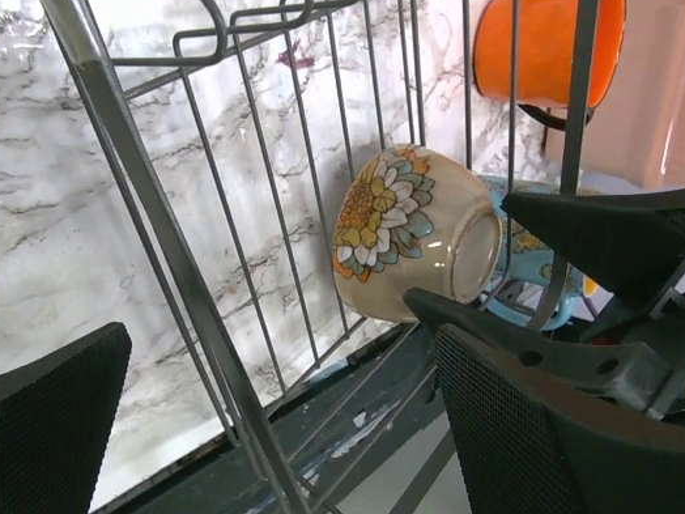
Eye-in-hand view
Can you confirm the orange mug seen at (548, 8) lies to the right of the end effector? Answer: yes
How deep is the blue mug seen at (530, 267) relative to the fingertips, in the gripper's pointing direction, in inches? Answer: ~7.4 inches
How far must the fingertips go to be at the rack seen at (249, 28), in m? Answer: ~0.157 meters
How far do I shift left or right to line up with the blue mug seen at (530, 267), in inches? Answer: 7.6 inches right
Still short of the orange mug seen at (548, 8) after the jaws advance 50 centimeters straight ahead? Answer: no
